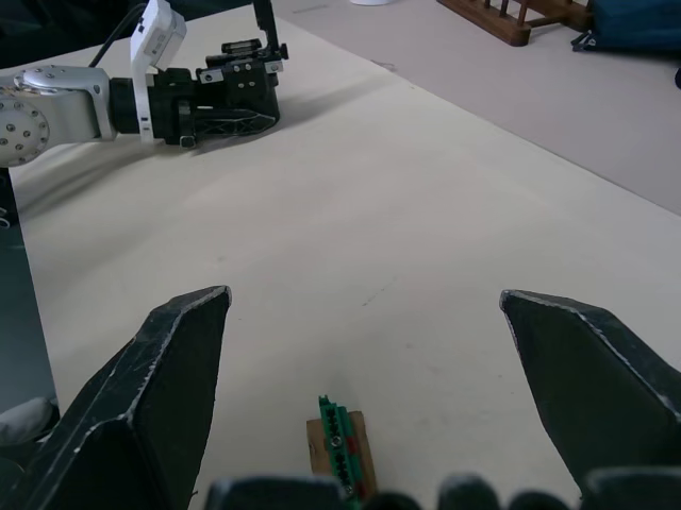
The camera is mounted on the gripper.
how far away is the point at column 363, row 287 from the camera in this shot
26.2 cm
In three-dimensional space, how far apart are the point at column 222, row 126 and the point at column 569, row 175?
30.2 cm
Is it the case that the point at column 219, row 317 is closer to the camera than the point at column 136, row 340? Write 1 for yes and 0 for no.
0
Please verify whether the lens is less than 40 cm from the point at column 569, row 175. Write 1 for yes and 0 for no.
1
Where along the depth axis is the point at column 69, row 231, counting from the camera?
32.6 cm
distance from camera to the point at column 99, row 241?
31.4 cm
